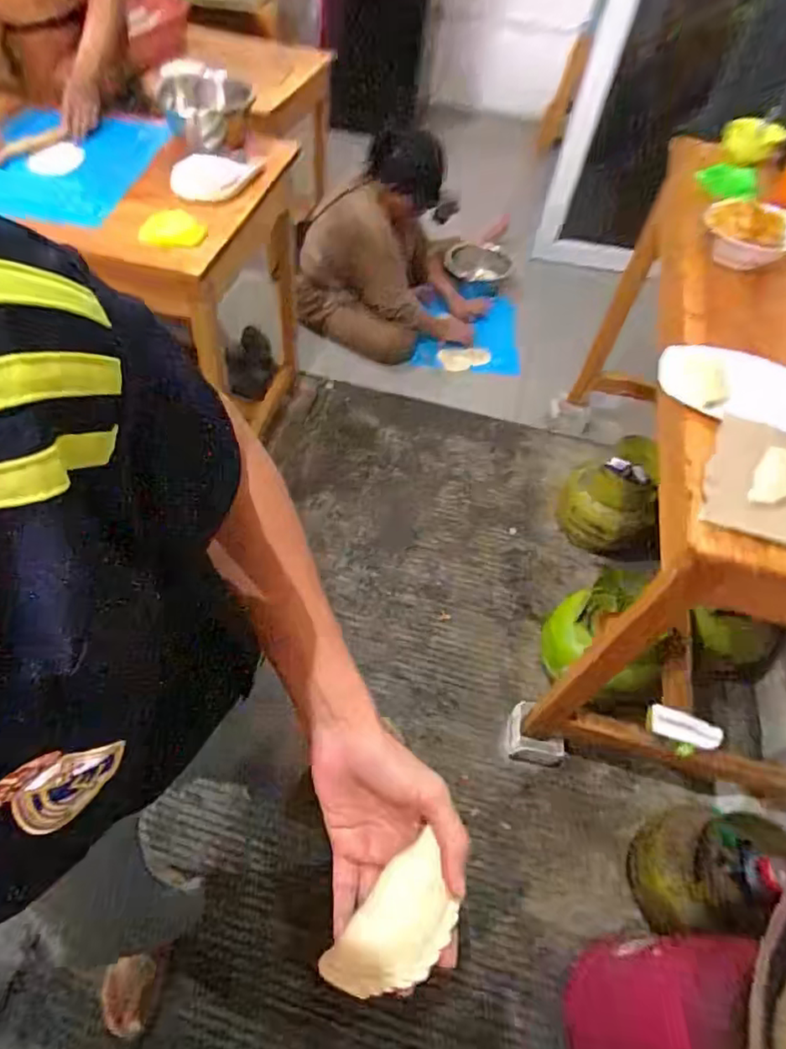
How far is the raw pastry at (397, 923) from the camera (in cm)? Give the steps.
Edge pixels: (435, 834), (327, 983)
Real size ~ 11.2 cm
Size in the image = sqrt((435 - 327)**2 + (983 - 834)**2) = 184 px
Focal length ~ 580 px
Distance = focal length * real size / size in the image = 580 * 11.2 / 184 = 35.3 cm
